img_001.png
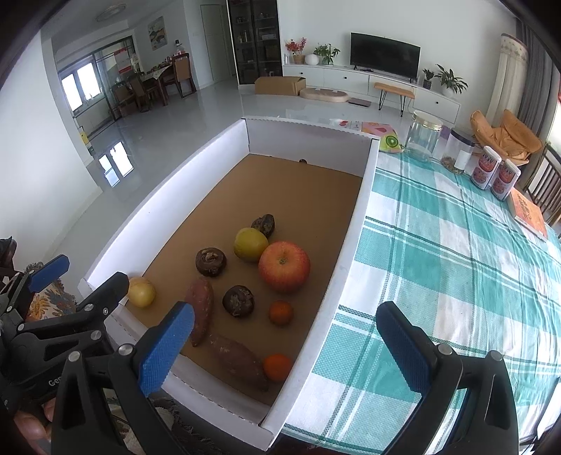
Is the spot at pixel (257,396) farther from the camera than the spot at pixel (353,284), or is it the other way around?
the spot at pixel (353,284)
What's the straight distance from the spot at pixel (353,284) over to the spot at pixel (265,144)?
0.367 m
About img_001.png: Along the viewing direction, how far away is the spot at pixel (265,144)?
0.472 m
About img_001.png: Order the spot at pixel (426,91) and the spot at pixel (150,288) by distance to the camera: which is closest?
the spot at pixel (150,288)
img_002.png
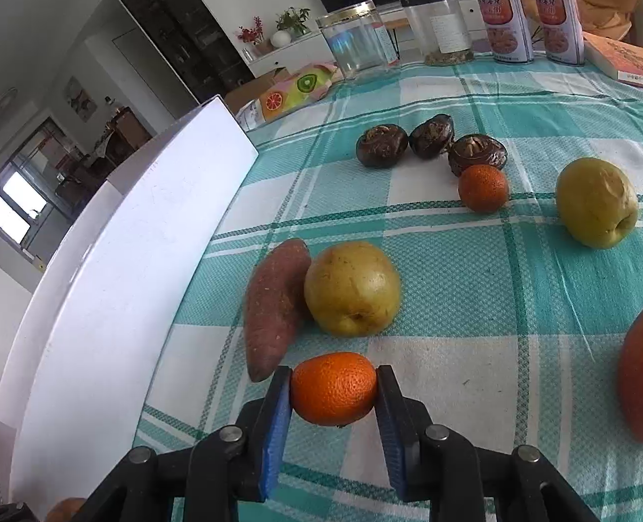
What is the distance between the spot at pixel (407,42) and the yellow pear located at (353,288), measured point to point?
0.444 m
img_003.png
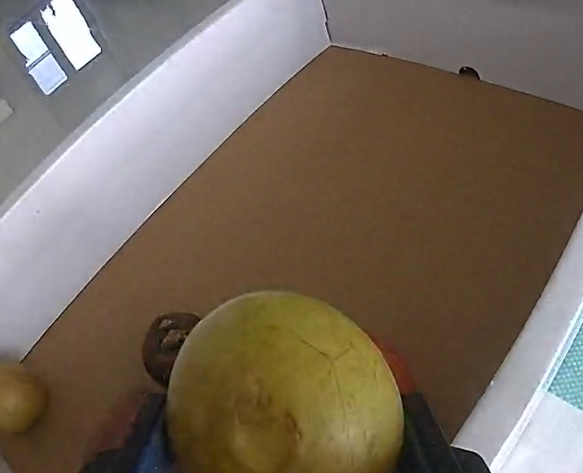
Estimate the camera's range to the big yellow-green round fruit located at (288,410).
0.090 m
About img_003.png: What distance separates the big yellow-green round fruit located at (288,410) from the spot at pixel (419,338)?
0.199 m
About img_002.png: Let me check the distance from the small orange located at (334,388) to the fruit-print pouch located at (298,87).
0.449 m
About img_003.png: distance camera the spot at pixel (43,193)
0.319 m
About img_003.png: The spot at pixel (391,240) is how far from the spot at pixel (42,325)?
0.256 m
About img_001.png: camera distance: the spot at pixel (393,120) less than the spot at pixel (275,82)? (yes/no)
yes
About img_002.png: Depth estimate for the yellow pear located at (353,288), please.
0.136 m
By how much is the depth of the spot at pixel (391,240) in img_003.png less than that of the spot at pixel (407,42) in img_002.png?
0.057 m
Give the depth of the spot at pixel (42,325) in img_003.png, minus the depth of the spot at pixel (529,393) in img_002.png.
0.252 m
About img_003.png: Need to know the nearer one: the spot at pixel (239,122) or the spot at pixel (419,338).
the spot at pixel (419,338)
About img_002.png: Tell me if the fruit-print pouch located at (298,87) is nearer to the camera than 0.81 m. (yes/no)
yes
